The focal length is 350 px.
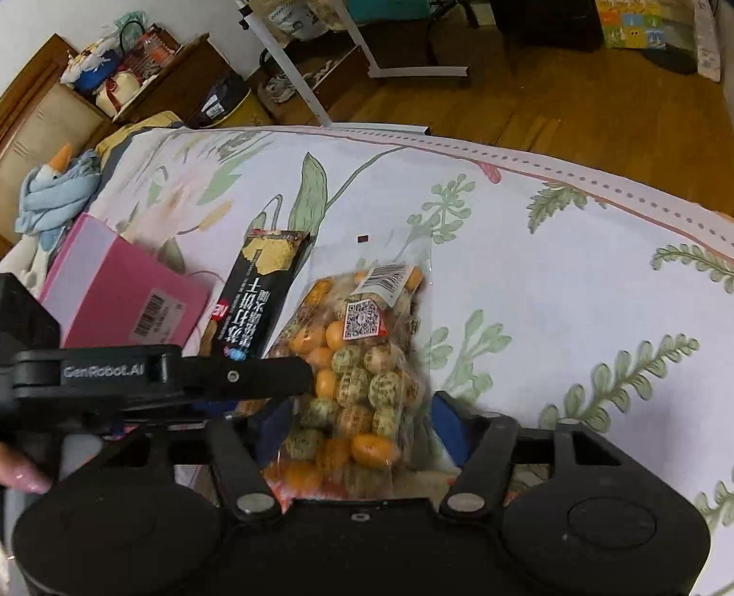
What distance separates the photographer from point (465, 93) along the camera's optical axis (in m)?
0.959

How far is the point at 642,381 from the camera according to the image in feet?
0.438

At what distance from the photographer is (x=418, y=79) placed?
1080mm

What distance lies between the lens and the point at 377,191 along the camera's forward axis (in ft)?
0.894

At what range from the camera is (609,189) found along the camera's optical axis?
0.623 ft

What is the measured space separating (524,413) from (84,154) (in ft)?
4.570

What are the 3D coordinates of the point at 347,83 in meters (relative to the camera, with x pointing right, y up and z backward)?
(-0.063, 0.751, -1.087)

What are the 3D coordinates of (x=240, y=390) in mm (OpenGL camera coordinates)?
(-51, -37, -135)

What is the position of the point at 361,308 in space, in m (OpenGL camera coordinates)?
(-0.003, -0.005, -0.176)

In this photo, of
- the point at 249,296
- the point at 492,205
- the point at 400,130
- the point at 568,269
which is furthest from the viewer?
the point at 400,130

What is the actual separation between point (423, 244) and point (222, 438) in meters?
0.180

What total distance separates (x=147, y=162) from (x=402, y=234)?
751 millimetres

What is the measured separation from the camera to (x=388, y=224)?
25.1 centimetres

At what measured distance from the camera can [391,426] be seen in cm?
14.3

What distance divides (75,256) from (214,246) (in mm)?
279

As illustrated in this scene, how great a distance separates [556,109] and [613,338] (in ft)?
3.079

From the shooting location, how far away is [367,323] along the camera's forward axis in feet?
0.554

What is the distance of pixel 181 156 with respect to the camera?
541 mm

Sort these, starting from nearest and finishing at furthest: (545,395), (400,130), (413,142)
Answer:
(545,395)
(413,142)
(400,130)

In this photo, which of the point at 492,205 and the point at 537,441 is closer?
the point at 537,441

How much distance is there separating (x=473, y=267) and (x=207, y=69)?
4.639 feet

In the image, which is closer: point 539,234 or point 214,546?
point 214,546

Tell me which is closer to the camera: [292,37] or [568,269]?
[568,269]
